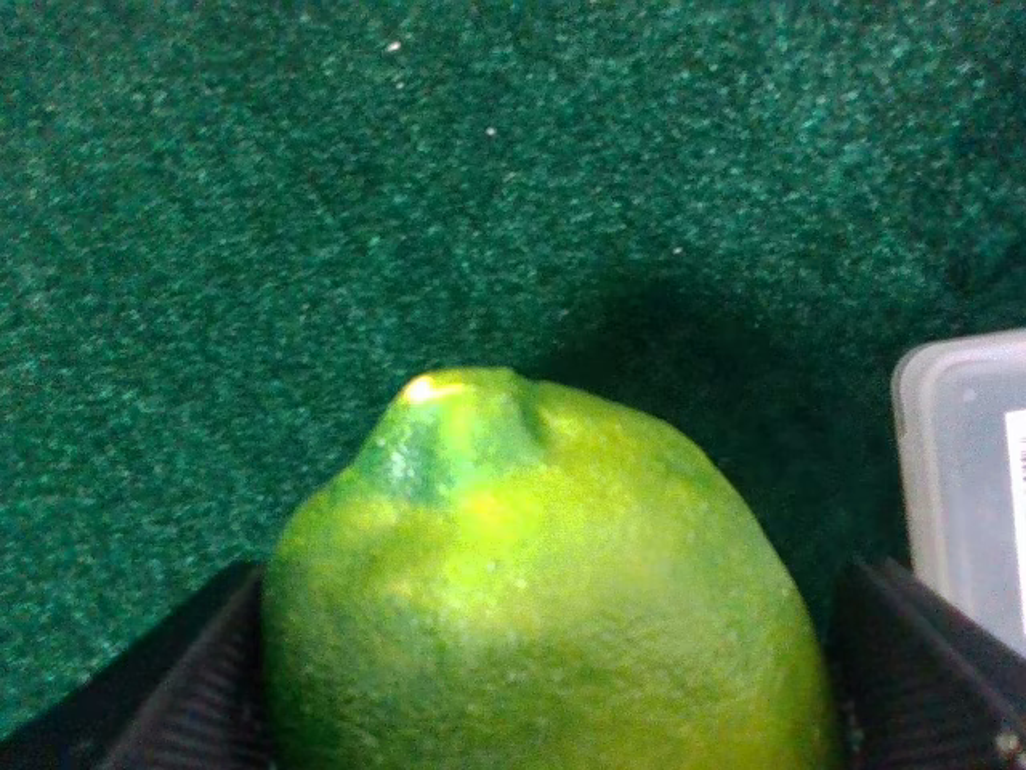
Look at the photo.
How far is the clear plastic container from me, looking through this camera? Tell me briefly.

Close to 5.6 in.

